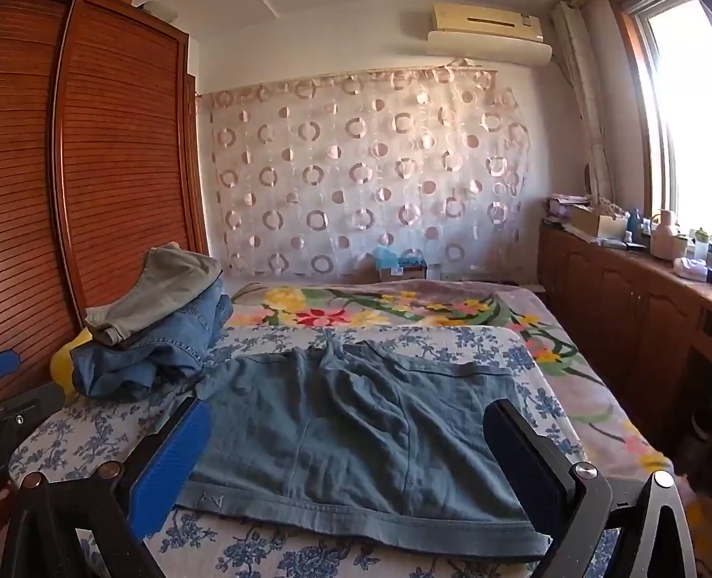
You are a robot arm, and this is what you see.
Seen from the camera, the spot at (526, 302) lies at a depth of 125 cm.
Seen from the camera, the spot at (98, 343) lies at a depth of 32 cm.
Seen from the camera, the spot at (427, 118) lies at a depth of 190 cm.
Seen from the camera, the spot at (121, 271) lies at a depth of 93 cm.
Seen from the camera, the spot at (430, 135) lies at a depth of 193 cm.
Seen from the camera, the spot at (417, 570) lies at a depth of 14 cm.
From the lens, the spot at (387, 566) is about 15 cm away.
